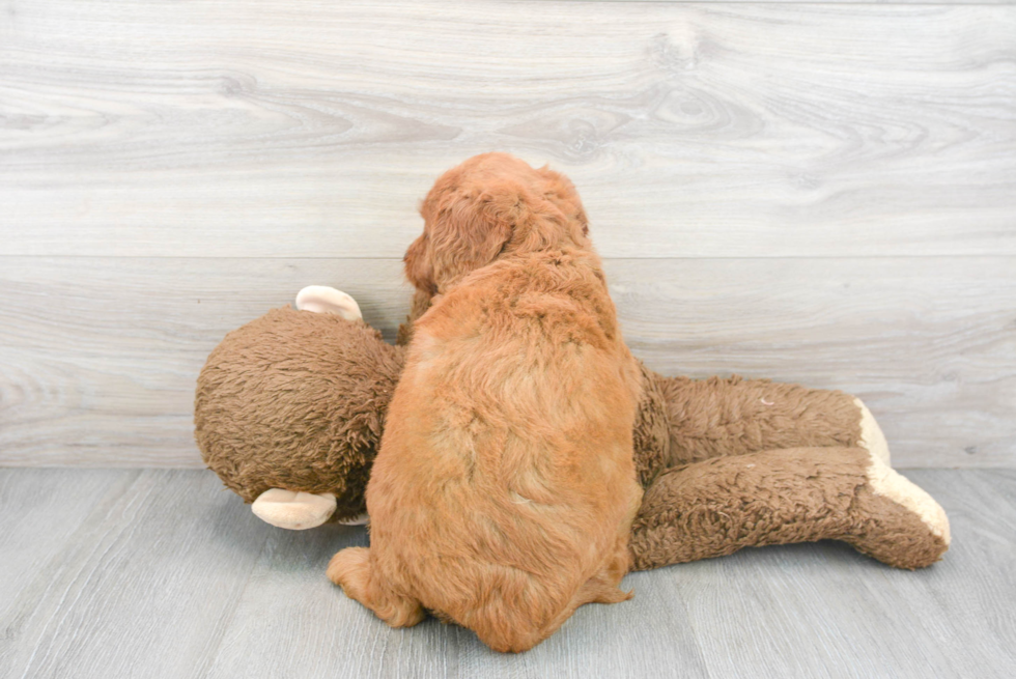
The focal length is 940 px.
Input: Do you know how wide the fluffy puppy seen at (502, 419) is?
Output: 0.168 m
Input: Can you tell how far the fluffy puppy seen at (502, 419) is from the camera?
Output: 0.632 m
